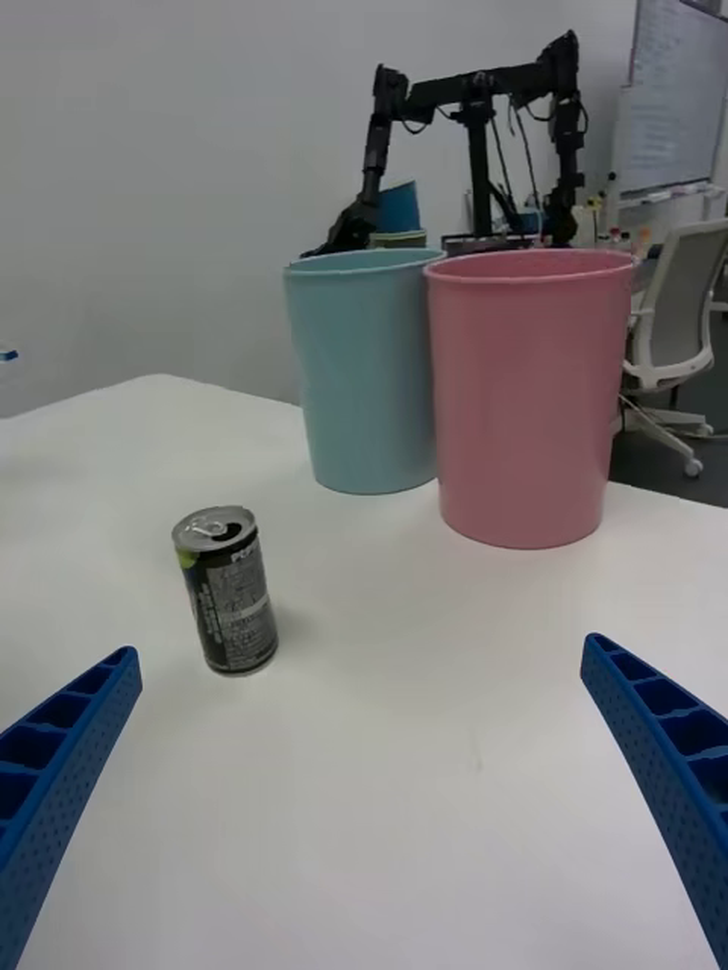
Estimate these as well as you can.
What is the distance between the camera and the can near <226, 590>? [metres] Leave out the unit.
0.367
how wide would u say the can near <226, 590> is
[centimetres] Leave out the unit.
4.9
